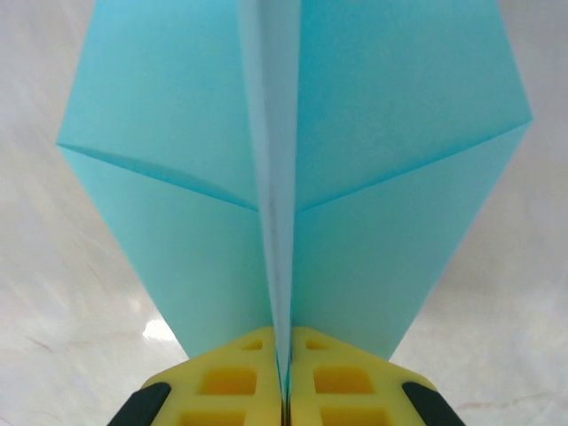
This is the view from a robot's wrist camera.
distance from camera to the paper plane seen at (391, 177) = 3.3 inches.
range to point (348, 360) = 2.8 inches.
distant one of point (554, 81), point (270, 360) = Point (554, 81).
point (358, 284) distance to camera = 3.6 inches.
distance camera to point (101, 69) = 3.6 inches.
point (364, 295) depth value = 3.6 inches.
